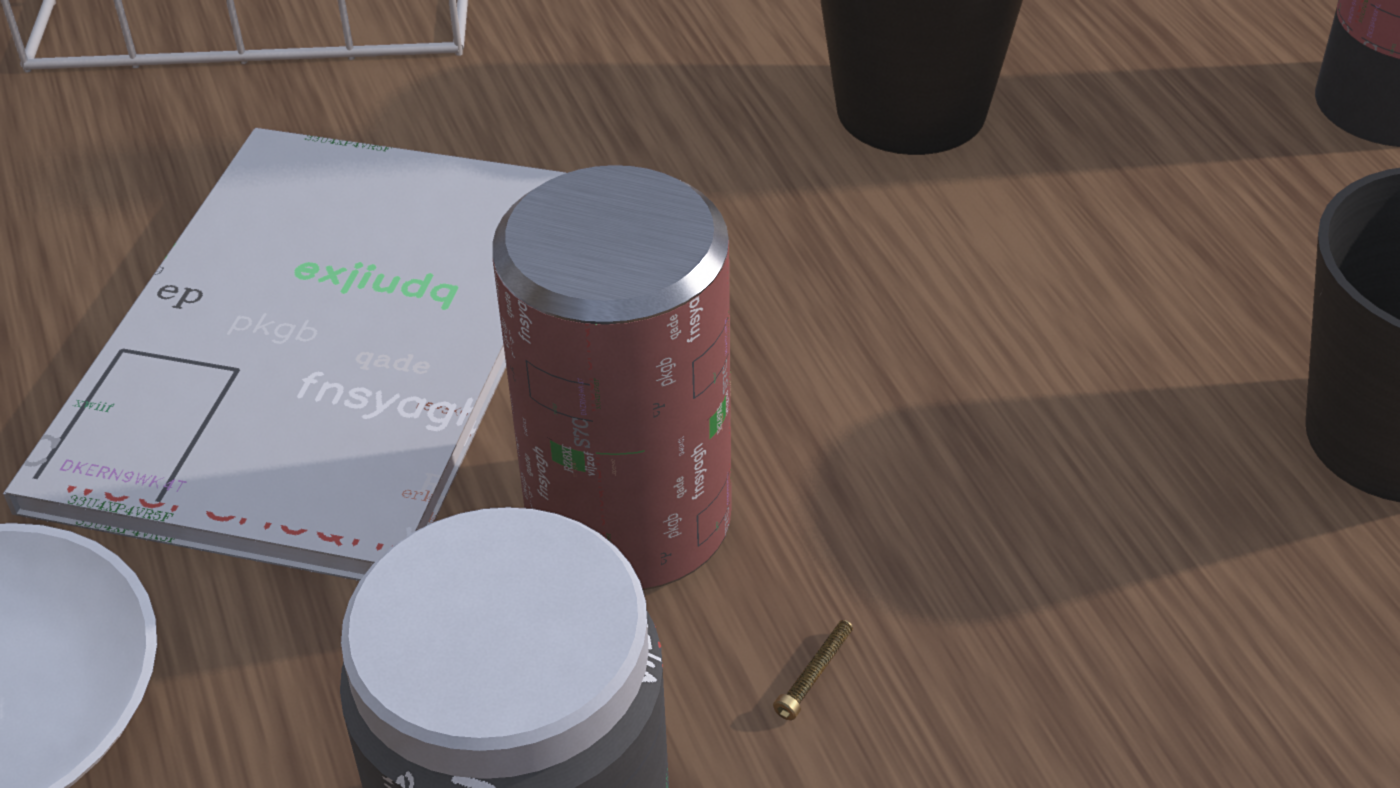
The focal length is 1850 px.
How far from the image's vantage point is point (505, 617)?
43.1cm

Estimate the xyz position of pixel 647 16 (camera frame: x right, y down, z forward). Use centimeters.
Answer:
(-2.3, -16.4, 80.5)

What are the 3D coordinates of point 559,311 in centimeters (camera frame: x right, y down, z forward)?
(-3.8, -2.2, 49.6)

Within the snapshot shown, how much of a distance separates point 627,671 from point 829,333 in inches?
10.30

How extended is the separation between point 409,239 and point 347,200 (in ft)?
0.115

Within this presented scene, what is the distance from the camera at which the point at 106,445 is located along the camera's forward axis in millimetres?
613

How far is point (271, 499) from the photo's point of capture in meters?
0.594

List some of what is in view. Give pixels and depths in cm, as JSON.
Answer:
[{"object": "book", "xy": [294, 362], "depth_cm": 63.9}, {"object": "bolt", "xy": [811, 672], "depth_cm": 54.9}]

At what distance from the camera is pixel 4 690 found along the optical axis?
1.811ft

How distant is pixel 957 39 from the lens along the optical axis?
2.247 ft

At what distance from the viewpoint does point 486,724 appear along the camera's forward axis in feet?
1.346

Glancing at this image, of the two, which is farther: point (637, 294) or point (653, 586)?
point (653, 586)

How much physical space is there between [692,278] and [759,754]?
0.464 feet

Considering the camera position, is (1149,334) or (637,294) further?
(1149,334)

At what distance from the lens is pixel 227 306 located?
66.0cm

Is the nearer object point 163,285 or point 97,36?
point 163,285

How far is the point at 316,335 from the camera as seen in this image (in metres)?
0.649

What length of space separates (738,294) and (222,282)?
18.7 centimetres
